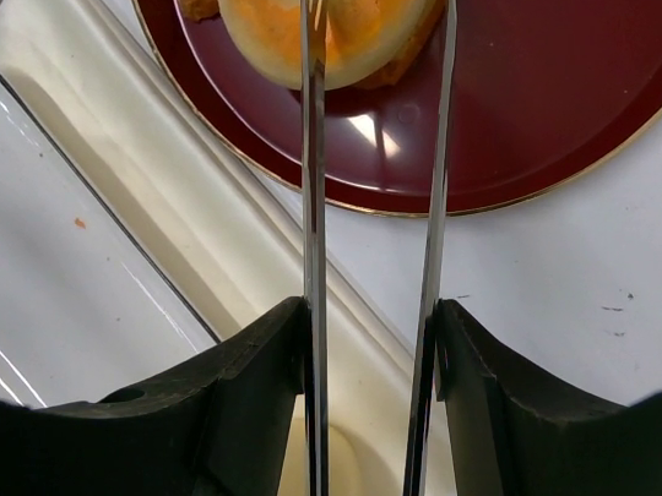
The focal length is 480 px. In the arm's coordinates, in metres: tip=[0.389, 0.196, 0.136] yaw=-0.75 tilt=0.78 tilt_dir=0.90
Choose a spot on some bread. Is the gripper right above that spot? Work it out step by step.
Bread: pixel (379, 12)
Spot straight below the gripper: (397, 261)
Offset right in the picture ≈ -0.003 m
Offset up in the picture ≈ 0.109 m
Picture right, in the arm's axes = (cos(yaw), sin(yaw)) = (cos(-0.75), sin(-0.75)) = (0.732, -0.682)
Picture up, in the arm's axes = (-sin(yaw), cos(yaw)) = (0.682, 0.732)
Move = offset right · picture right + offset up · picture up = -0.003 · (0.732, -0.682) + 0.109 · (0.682, 0.732) = (0.072, 0.082) m
New position = tip + move = (0.389, 0.196) + (0.072, 0.082) = (0.461, 0.278) m
Distance to move = √(0.072² + 0.082²) = 0.109 m
Lined up (within 0.02 m)? 0.109 ≥ 0.02, so no
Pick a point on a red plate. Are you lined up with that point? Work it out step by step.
Red plate: pixel (575, 78)
Spot straight below the gripper: (397, 261)
Offset right in the picture ≈ 0.091 m
Offset up in the picture ≈ 0.097 m
Picture right, in the arm's axes = (cos(yaw), sin(yaw)) = (cos(-0.75), sin(-0.75)) = (0.732, -0.682)
Picture up, in the arm's axes = (-sin(yaw), cos(yaw)) = (0.682, 0.732)
Move = offset right · picture right + offset up · picture up = 0.091 · (0.732, -0.682) + 0.097 · (0.682, 0.732) = (0.133, 0.009) m
New position = tip + move = (0.389, 0.196) + (0.133, 0.009) = (0.522, 0.205) m
Distance to move = √(0.133² + 0.009²) = 0.133 m
Lined up (within 0.02 m)? 0.133 ≥ 0.02, so no
